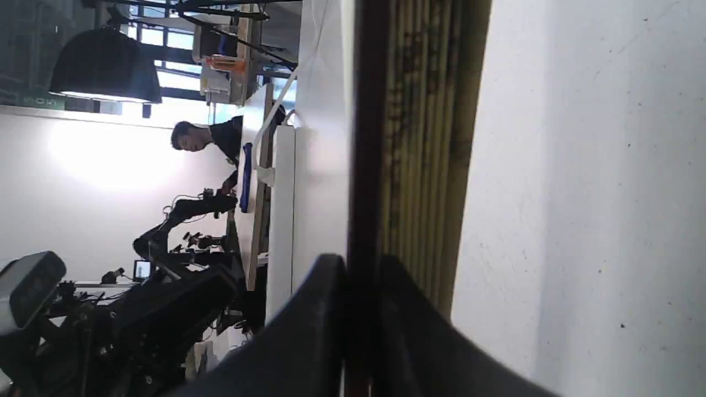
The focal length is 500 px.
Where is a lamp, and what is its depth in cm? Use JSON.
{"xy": [103, 70], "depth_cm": 371.4}
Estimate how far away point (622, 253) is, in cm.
17.2
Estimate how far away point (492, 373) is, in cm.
6.6
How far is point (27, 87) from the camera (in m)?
4.461
